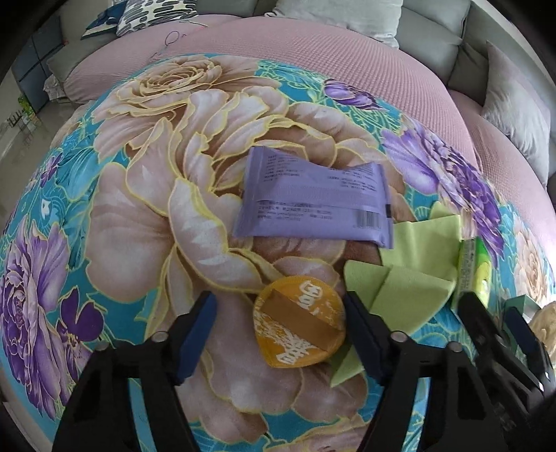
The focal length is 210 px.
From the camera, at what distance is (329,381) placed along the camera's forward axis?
104 millimetres

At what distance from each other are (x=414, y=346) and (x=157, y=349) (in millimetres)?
100

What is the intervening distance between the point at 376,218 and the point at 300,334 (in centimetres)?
8.2

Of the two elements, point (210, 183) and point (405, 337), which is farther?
point (210, 183)

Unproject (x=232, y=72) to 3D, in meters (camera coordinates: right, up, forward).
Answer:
(-0.054, 0.205, 0.198)

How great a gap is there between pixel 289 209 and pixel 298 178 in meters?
0.019

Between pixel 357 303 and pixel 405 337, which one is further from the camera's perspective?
pixel 357 303

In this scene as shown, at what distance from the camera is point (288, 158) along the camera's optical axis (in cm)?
12.4

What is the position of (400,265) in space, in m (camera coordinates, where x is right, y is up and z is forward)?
(0.082, -0.017, 0.126)

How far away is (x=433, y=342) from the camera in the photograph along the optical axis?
0.365 ft

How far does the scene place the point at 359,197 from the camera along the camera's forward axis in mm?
119

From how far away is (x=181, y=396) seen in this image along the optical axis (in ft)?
0.311

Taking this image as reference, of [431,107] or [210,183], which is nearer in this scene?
[210,183]

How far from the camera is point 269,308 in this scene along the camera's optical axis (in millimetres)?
103

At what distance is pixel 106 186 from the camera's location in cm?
12.9

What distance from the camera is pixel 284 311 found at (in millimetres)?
102

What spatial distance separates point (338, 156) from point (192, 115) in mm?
135
